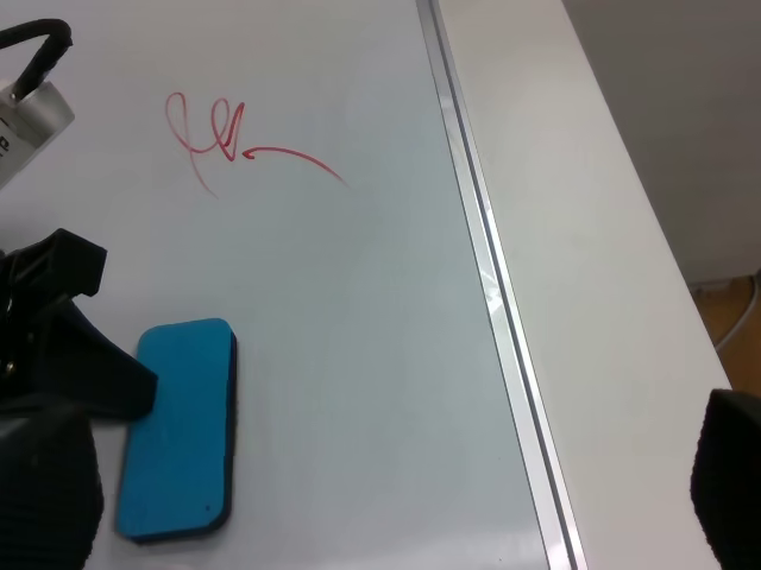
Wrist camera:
[request] Operator check: the notes left or right of TCP?
[reply] Left
[request] Find: distance between gripper tips and the eraser. (in cm)
[reply] 29.3 cm
[request] How much further along its pointing direction must the tool tip go to reach the level of the whiteboard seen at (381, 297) in cm?
[reply] 31.7 cm
